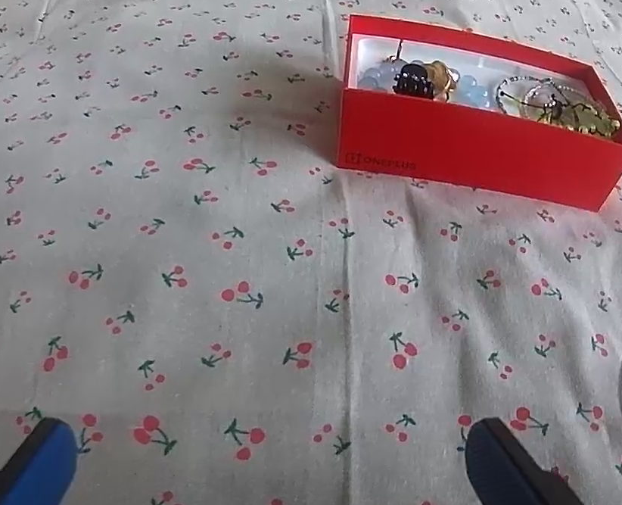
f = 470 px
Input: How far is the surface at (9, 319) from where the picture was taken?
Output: approximately 193 millimetres
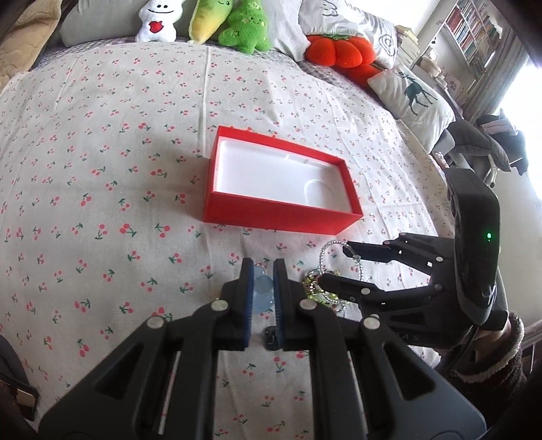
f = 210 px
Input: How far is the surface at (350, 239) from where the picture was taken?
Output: approximately 273 millimetres
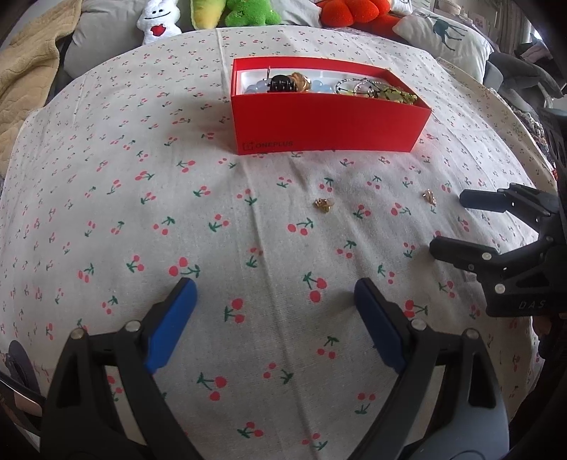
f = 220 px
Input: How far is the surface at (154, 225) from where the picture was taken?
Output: approximately 127 millimetres
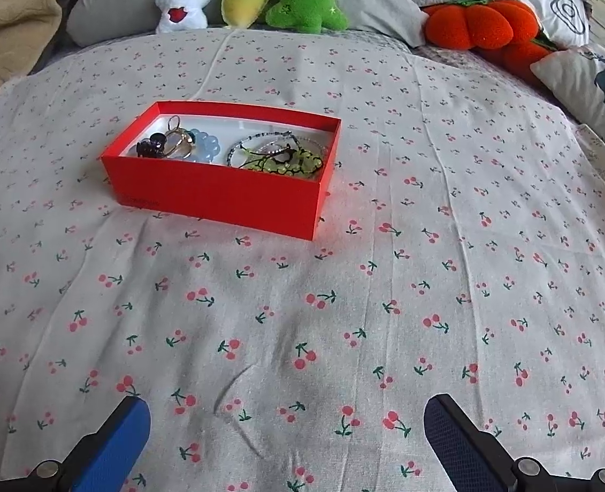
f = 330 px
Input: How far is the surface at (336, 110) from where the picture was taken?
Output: approximately 377 millimetres
